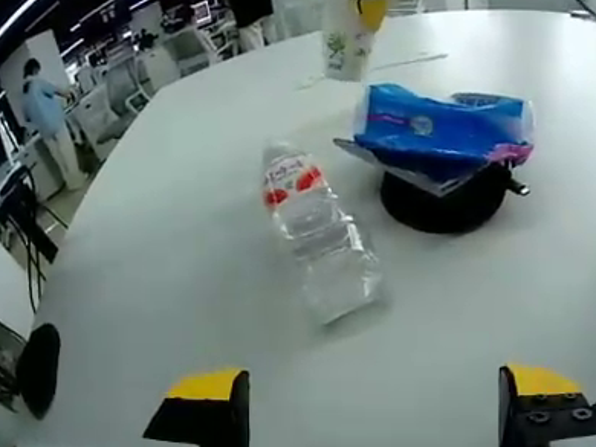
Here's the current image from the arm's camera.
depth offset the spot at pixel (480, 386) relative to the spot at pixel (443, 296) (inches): -2
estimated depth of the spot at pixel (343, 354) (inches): 7
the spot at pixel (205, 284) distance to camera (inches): 10
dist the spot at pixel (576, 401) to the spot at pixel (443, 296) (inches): 5
